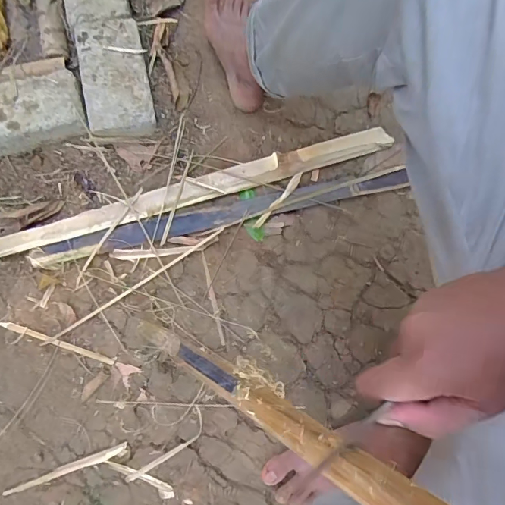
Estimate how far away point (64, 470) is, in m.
0.65
